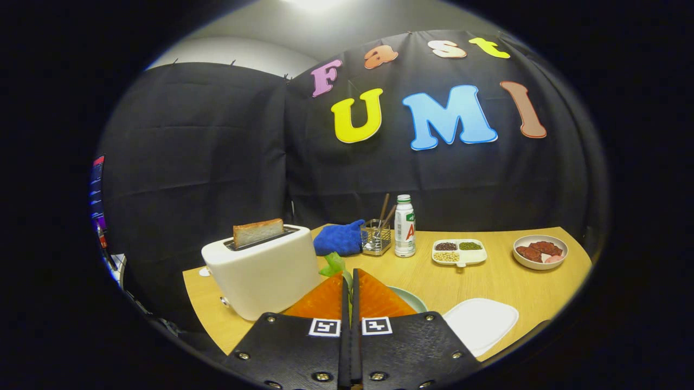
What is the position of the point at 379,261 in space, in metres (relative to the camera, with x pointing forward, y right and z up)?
(0.489, 0.079, -0.199)

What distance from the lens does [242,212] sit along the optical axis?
35.57 inches

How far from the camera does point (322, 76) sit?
2.840 ft

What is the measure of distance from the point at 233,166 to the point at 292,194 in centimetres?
43.6

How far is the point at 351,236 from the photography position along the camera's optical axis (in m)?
0.56

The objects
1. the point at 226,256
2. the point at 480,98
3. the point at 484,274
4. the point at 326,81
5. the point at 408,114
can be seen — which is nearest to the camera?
the point at 226,256

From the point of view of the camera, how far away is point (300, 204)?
1.08 meters

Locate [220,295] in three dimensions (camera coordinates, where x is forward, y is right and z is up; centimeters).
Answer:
(29.2, -33.5, -27.3)

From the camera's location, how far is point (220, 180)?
31.17 inches

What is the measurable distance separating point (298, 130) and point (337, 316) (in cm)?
115.3

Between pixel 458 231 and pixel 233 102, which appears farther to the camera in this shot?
pixel 233 102

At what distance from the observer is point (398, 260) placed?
47.3 centimetres

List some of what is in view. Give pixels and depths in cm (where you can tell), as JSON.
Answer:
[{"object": "pale plate", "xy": [415, 299], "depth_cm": 25.6}, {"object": "toaster", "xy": [262, 271], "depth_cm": 24.3}, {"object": "leafy greens", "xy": [335, 264]}]

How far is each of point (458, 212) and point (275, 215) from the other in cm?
104.0

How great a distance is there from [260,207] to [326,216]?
1.410 ft

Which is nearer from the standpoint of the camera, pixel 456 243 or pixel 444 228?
pixel 456 243

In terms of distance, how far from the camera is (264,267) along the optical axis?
0.25 m

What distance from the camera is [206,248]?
0.23 metres
